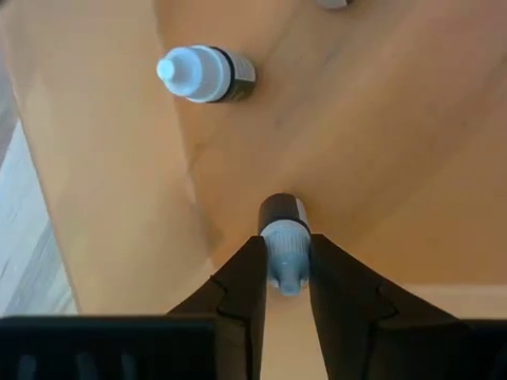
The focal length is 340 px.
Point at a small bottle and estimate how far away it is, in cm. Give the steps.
Location: (206, 74)
Opposite edges: (205, 46), (205, 101)
Size in pixels = 101 - 46 = 55 px
True size ≈ 1.7 cm
Distance from the camera = focal length × true size / size in pixels = 340 × 1.7 / 55 = 10.5 cm
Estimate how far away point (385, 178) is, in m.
0.133
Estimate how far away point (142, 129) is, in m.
0.167
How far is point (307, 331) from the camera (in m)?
0.163
